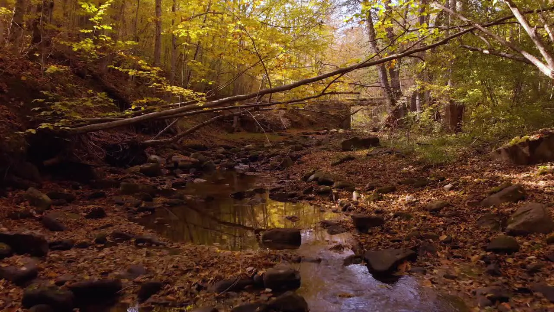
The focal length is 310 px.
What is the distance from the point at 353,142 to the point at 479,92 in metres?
5.99

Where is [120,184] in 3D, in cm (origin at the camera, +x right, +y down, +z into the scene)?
(-478, 87, 934)

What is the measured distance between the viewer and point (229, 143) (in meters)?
20.4

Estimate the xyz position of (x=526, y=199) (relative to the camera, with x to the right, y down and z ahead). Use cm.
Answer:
(471, 83, 577)

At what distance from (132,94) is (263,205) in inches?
414

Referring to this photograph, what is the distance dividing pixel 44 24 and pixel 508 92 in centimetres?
1445

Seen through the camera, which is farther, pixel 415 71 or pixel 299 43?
pixel 415 71

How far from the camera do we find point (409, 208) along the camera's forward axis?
7.05 m

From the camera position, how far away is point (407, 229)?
235 inches

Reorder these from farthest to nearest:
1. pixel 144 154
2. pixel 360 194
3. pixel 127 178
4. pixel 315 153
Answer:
pixel 315 153 → pixel 144 154 → pixel 127 178 → pixel 360 194

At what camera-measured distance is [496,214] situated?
5.62 metres

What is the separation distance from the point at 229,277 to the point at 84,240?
9.93 ft

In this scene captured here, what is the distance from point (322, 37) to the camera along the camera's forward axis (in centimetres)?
1482

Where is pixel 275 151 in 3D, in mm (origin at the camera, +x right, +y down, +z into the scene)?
(-116, -296, 18219)

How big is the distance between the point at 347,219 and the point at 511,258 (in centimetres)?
328

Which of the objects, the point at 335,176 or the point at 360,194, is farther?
the point at 335,176

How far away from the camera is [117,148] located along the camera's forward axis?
11930 millimetres

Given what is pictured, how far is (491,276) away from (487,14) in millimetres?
7195

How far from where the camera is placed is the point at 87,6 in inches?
312

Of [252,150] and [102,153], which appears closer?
[102,153]

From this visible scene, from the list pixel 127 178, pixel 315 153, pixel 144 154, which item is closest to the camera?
pixel 127 178

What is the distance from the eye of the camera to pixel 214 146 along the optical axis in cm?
1905

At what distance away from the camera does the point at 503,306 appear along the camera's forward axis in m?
3.47
